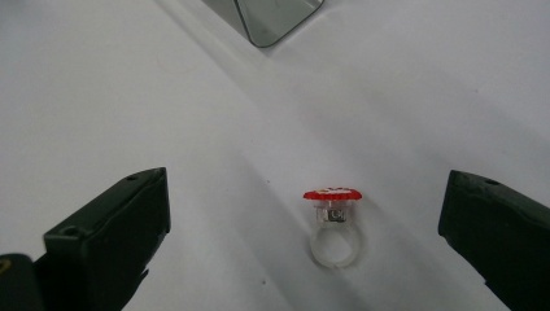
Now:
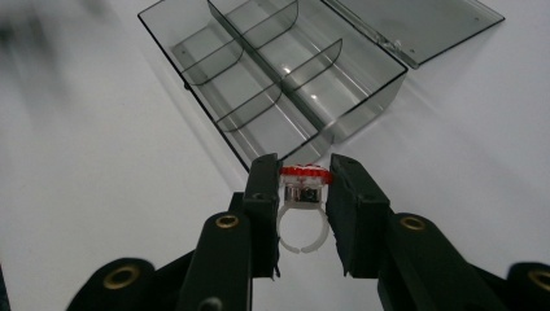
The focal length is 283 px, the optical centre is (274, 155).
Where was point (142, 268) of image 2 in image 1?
on the gripper
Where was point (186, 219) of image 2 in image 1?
[161, 99]
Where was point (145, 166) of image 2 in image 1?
[112, 55]
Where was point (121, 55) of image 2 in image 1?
out of view
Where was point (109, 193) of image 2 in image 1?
[70, 89]
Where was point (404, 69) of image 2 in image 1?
out of view
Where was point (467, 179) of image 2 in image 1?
[513, 0]
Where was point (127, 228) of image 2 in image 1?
[92, 121]
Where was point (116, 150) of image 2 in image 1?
[77, 46]
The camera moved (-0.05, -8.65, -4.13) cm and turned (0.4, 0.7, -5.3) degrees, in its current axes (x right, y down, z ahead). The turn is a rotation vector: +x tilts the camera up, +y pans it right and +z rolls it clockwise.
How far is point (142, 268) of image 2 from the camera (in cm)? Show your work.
Match in image 1: it moves with the camera, so can't triangulate
Estimated depth ≈ 5.8 cm
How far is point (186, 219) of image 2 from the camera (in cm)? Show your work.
Match in image 1: (161, 99)
Lens distortion: small
With the camera's turn undone = (161, 99) rotated by (-0.4, -0.7, 5.3) degrees = (163, 90)
Shift in y = 90 - 219 = -129 px
Pixels from centre = 90 - 155 = -65 px
Depth = (focal length * move down - pixels from centre * move ahead) / shift = (283 * (-8.65) - (-65) * (-4.13)) / (-129) = (-2447.95 - 268.45) / (-129) = -2716.4 / (-129) = 21.1 cm
